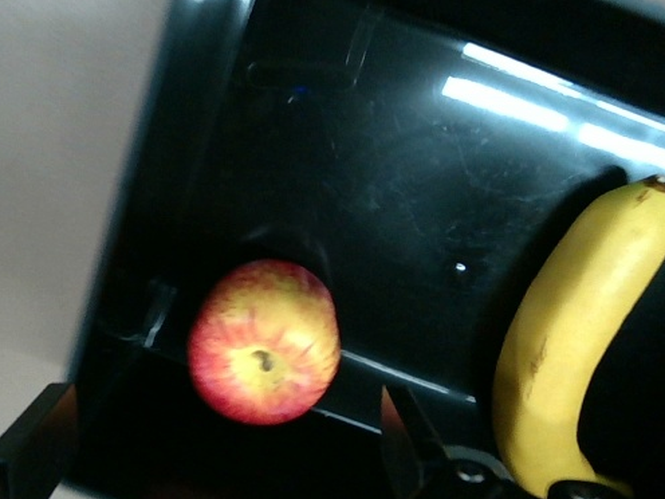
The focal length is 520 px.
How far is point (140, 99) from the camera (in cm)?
27.0
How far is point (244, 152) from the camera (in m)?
0.270
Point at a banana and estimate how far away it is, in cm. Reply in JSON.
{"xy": [571, 345], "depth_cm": 23.9}
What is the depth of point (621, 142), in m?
0.252
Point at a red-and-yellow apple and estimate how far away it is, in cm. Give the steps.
Location: (264, 342)
Opposite edges: (264, 259), (264, 424)
Size in the image = 424 - 259 = 165 px
Actual size: about 7.6 cm
Distance = focal length * actual size / size in the image = 520 * 7.6 / 165 = 24.0 cm
